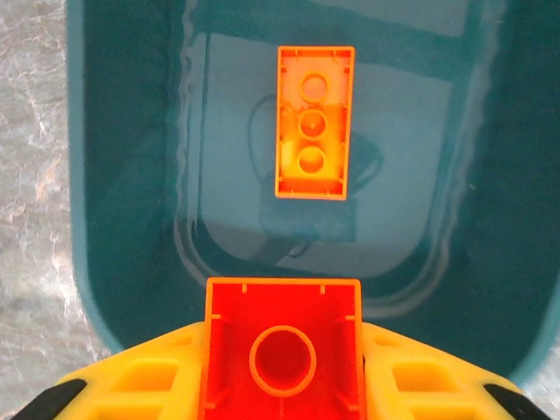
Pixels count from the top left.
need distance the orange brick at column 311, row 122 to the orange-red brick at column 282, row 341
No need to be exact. Around 11cm.
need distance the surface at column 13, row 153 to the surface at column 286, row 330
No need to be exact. Around 19cm.
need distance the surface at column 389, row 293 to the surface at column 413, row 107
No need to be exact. Around 9cm.
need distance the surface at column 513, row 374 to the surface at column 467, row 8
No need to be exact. Around 15cm.
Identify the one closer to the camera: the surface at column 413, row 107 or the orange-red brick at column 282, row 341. The orange-red brick at column 282, row 341.
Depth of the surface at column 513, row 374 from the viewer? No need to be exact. Around 12cm.
